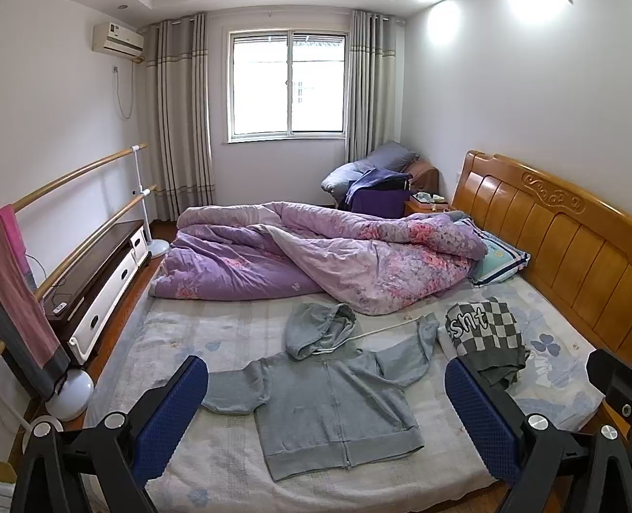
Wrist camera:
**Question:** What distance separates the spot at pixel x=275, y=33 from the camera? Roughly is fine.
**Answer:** about 270 cm

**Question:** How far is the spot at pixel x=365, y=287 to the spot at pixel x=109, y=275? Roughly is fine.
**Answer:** about 180 cm

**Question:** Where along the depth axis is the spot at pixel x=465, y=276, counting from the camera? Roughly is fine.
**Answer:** about 135 cm

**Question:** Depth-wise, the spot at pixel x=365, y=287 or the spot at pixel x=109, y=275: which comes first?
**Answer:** the spot at pixel x=365, y=287

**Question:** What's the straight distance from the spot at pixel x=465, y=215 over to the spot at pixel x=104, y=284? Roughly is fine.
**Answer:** about 259 cm

